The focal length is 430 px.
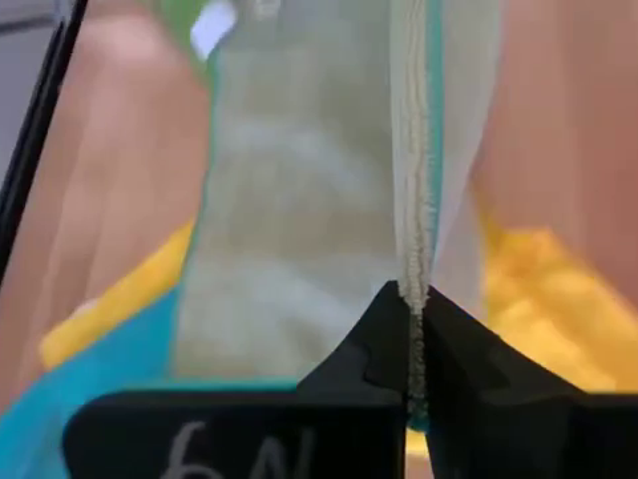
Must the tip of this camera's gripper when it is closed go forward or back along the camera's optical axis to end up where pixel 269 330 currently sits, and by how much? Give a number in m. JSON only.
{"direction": "forward", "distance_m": 0.183}

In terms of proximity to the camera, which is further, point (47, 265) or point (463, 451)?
point (47, 265)

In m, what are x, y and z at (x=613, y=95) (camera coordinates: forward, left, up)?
(0.287, -0.207, 0.102)

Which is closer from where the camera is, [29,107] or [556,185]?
[556,185]

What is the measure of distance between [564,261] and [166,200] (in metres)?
0.304

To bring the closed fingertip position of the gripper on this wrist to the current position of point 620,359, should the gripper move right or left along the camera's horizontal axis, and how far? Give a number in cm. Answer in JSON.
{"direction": "right", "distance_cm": 14.9}

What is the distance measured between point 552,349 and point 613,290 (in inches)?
2.18

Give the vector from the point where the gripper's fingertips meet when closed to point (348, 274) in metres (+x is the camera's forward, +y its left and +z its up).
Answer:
(0.177, 0.000, -0.005)

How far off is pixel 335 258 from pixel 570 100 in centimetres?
20.3

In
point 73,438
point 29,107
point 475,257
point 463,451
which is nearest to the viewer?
point 73,438

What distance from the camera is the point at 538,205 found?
280 millimetres

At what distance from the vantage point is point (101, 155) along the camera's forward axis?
0.411m

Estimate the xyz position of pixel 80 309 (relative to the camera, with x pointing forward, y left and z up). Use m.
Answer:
(0.356, 0.185, -0.054)

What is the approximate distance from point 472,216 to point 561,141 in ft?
0.274

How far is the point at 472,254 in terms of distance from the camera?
273mm

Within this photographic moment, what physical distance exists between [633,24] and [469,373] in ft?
1.181

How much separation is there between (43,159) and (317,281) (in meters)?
0.312

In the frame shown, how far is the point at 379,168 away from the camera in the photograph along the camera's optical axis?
310 mm

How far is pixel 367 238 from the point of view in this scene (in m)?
0.290

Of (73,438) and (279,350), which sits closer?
(73,438)

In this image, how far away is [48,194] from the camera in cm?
41.6

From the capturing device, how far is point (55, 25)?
1.592ft

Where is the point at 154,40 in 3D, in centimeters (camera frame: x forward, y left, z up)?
(44.0, 16.0, 19.5)

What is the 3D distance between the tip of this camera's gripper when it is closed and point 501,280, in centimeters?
18.1

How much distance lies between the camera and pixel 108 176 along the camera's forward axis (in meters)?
0.401

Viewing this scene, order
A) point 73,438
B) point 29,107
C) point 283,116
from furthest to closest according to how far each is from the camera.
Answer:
point 29,107, point 283,116, point 73,438

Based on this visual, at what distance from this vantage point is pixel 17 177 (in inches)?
16.89
